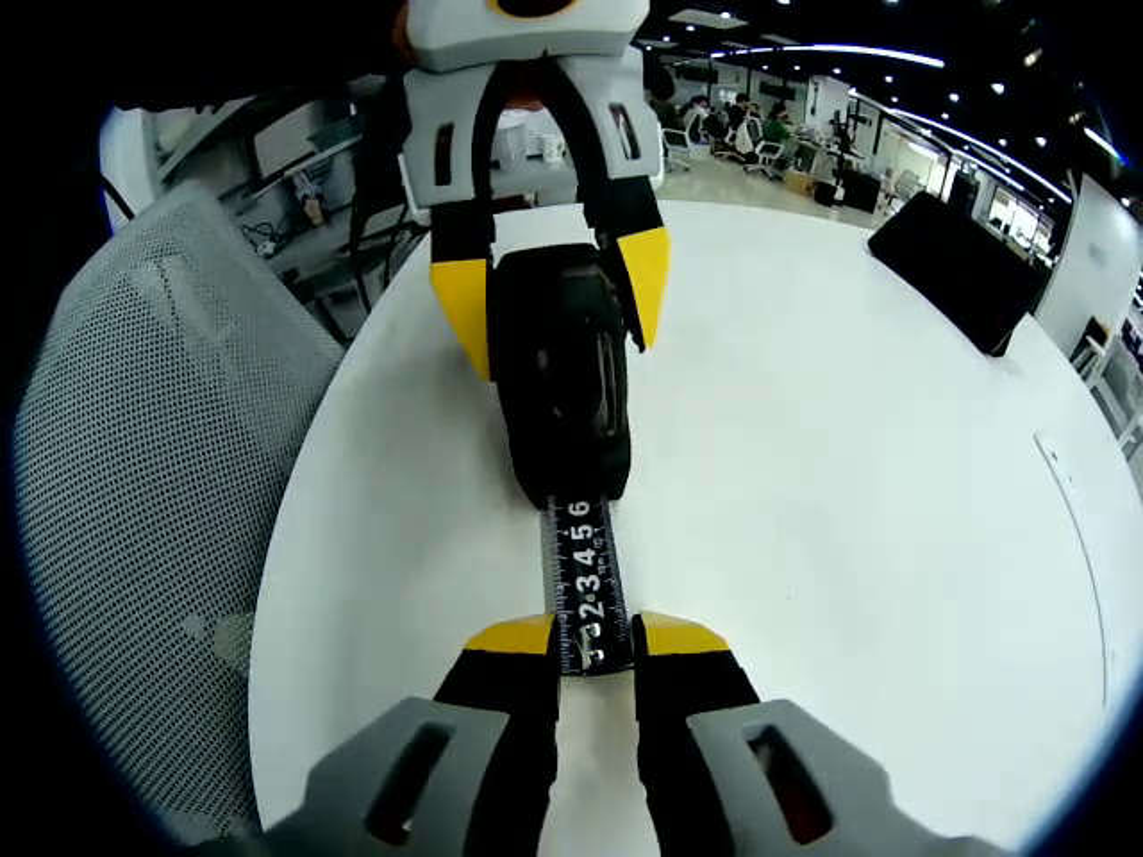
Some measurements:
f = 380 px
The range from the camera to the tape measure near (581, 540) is 13.2 centimetres.
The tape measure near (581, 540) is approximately 2.2 centimetres in width.
